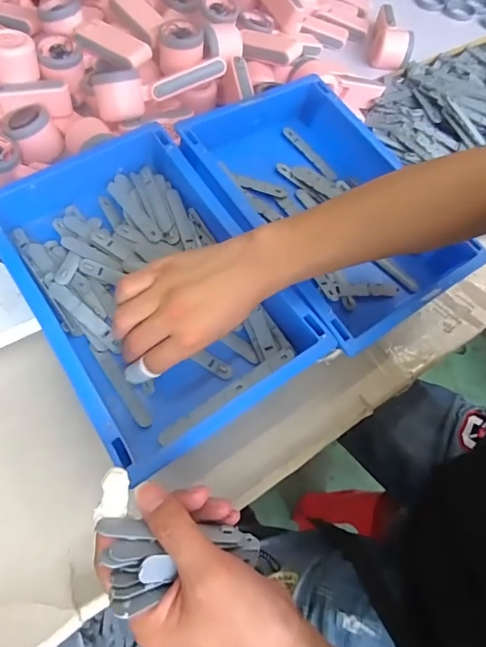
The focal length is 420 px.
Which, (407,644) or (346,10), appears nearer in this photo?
(407,644)

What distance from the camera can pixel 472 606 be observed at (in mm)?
386

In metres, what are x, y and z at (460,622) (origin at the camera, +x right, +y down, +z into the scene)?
(0.182, 0.252, 0.404)

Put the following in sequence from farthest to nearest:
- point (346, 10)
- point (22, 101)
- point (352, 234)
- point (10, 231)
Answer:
point (346, 10) → point (22, 101) → point (10, 231) → point (352, 234)

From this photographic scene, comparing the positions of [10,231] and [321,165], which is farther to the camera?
[321,165]

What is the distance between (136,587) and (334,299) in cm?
31.9

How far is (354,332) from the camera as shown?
0.46 metres

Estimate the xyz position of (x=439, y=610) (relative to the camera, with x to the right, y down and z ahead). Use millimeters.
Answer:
(178, 263, 437)

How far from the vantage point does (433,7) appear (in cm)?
84.7

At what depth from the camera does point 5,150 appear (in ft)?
1.48

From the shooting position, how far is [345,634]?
20.02 inches

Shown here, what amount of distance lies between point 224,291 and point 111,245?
0.513ft

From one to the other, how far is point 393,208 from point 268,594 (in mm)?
290

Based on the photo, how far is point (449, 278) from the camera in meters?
0.46

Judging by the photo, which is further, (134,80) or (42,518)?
(134,80)

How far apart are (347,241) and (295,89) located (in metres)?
0.27

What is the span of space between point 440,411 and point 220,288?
1.338 ft

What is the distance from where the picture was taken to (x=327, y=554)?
571 mm

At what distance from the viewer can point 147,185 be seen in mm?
457

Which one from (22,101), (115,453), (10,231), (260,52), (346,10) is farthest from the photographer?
(346,10)

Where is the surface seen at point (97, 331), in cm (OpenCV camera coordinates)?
(-14.4, 0.5, 40.0)

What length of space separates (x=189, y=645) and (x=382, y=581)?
1.180 ft

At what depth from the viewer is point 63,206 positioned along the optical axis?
0.45m
